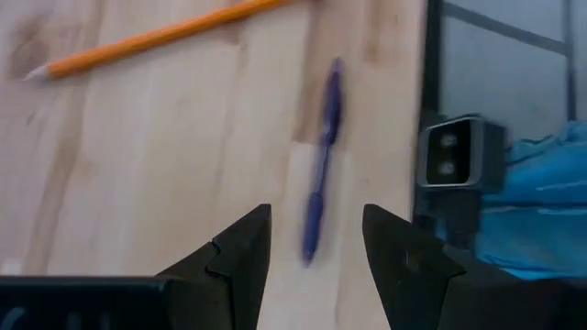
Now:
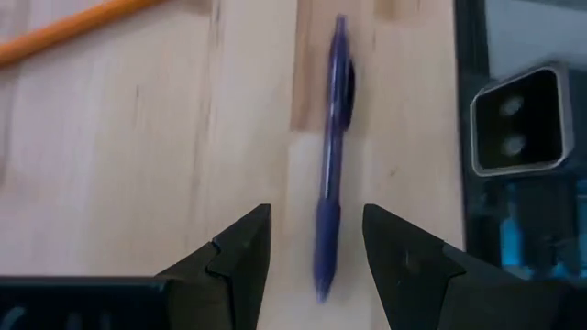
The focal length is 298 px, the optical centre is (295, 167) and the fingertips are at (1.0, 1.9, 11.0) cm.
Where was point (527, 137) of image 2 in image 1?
[458, 163]
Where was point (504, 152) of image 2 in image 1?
[440, 172]
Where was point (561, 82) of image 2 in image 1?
[478, 129]
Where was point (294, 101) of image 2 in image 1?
[297, 119]
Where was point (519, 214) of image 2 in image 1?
[448, 216]
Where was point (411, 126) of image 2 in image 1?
[380, 145]
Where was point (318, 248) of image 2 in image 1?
[306, 230]
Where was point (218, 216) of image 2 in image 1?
[236, 204]
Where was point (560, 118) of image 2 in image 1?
[470, 154]
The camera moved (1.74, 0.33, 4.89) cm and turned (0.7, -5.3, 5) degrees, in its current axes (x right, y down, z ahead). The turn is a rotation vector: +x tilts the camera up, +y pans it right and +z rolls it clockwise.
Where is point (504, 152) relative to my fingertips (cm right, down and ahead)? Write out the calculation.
In image 1: (440, 172)
Lens distortion: small
With the camera's turn undone = (440, 172) rotated by (-0.7, 5.3, -5) degrees = (476, 161)
Disparity in x = 476 − 504 = -28 px
Pixels from centre = 476 − 295 = 181 px
Depth = (focal length × move right − pixels from centre × move ahead) / disparity = (298 × 1.74 − 181 × 4.89) / (-28) = (518.52 − 885.09) / (-28) = -366.57 / (-28) = 13.1 cm
Right of the camera = (x − centre x) × depth / focal length = (504 − 295) × 13.1 / 298 = 9.2 cm
Down from the camera = (y − centre y) × depth / focal length = (152 − 167) × 13.1 / 298 = -0.7 cm
From the fingertips = (right, down, depth) − fingertips = (9.2, -0.7, 13.1) − (1.0, 1.9, 11.0) = (8.2, -2.6, 2.1) cm
Between the fingers? no
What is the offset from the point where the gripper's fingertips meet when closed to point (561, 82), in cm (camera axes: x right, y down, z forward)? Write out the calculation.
In image 1: (478, 129)
Lens distortion: small
With the camera's turn undone = (478, 129) rotated by (-0.7, 5.3, -5) degrees = (514, 112)
Disparity in x = 514 − 561 = -47 px
Pixels from centre = 514 − 295 = 219 px
Depth = (focal length × move right − pixels from centre × move ahead) / disparity = (298 × 1.74 − 219 × 4.89) / (-47) = (518.52 − 1070.91) / (-47) = -552.39 / (-47) = 11.8 cm
Right of the camera ≈ 10.7 cm
Down from the camera ≈ -3.4 cm
From the fingertips = (right, down, depth) − fingertips = (10.7, -3.4, 11.8) − (1.0, 1.9, 11.0) = (9.7, -5.3, 0.8) cm
Between the fingers? no
